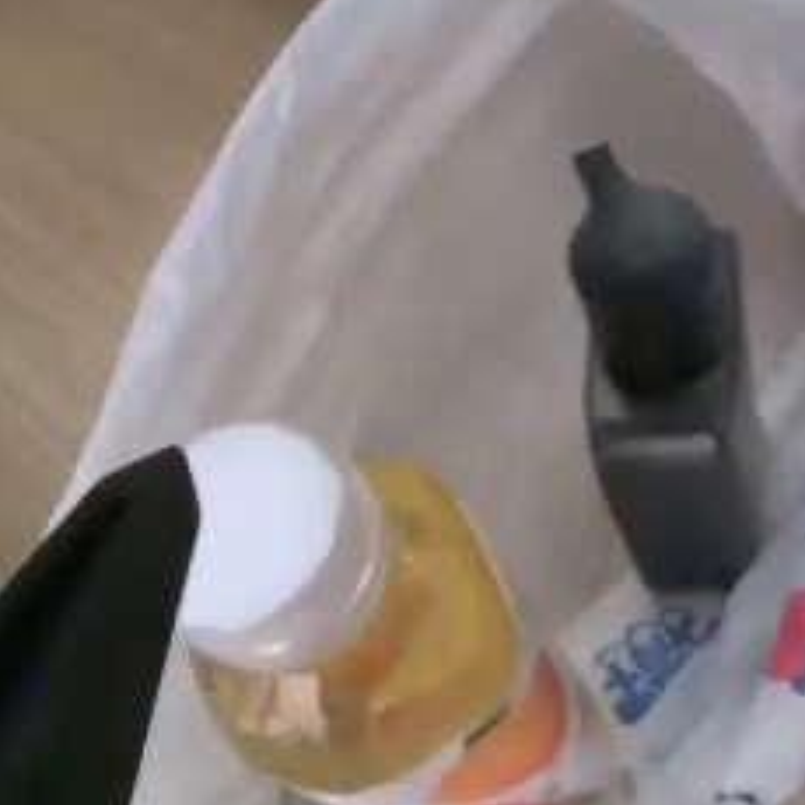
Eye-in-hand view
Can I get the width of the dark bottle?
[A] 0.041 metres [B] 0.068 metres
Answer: A
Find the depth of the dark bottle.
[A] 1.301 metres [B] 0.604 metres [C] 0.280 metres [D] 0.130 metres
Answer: C
